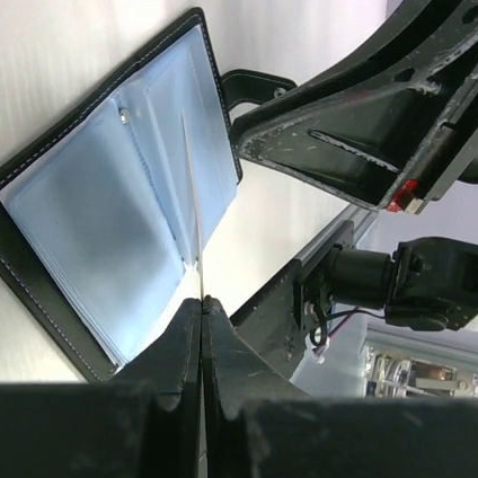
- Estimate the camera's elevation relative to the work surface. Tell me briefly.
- The lens's height over the work surface is 12.8 centimeters.
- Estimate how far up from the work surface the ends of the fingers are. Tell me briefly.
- To bring its tips level with the work surface, the hand must descend 5.7 centimeters.
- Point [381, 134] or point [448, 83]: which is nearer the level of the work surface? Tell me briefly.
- The one that's lower is point [381, 134].
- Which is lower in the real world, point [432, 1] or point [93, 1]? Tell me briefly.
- Of point [432, 1] and point [93, 1], point [93, 1] is lower.
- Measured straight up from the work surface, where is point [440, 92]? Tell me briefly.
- Point [440, 92] is 11.2 centimeters above the work surface.
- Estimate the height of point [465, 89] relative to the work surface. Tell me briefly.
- Relative to the work surface, the height of point [465, 89] is 12.2 centimeters.
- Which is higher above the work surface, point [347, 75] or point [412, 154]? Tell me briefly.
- The one that's higher is point [412, 154].
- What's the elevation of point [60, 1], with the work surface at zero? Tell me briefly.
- Relative to the work surface, the height of point [60, 1] is 0.0 centimeters.
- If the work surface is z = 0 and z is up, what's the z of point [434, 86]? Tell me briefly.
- Relative to the work surface, the height of point [434, 86] is 11.0 centimeters.
